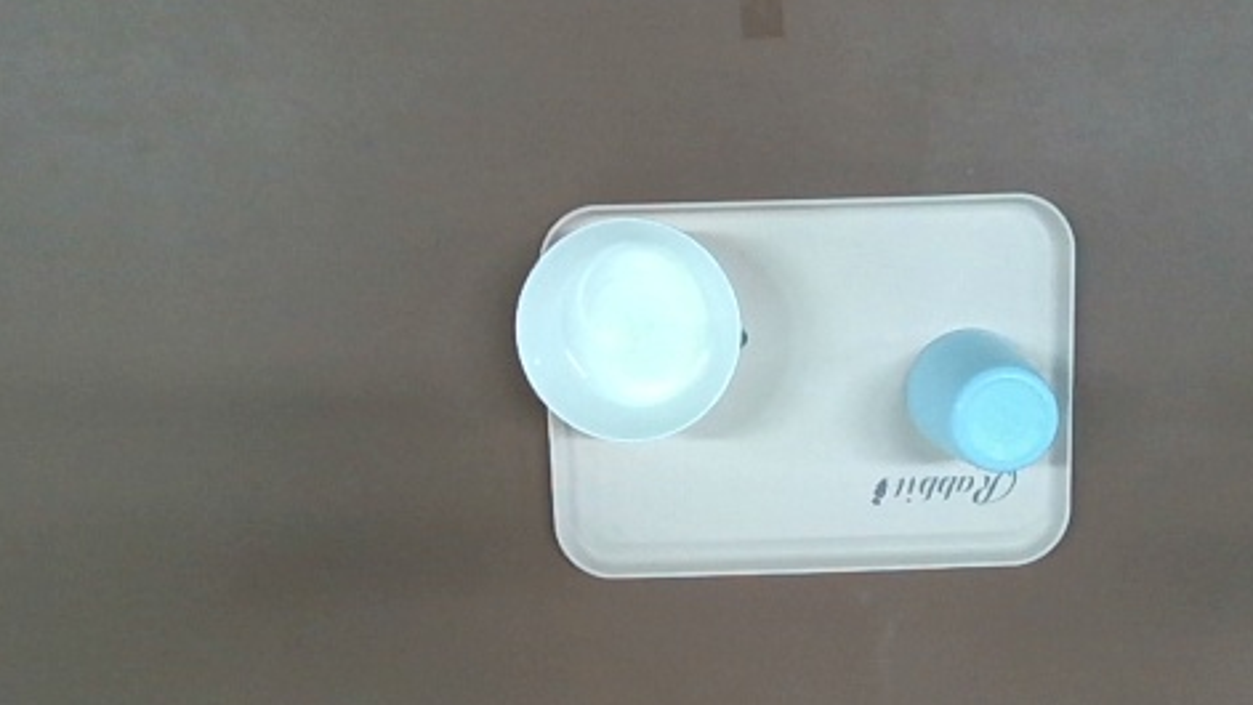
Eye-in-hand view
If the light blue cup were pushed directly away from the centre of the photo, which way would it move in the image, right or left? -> right
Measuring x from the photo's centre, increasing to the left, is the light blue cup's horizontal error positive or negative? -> negative
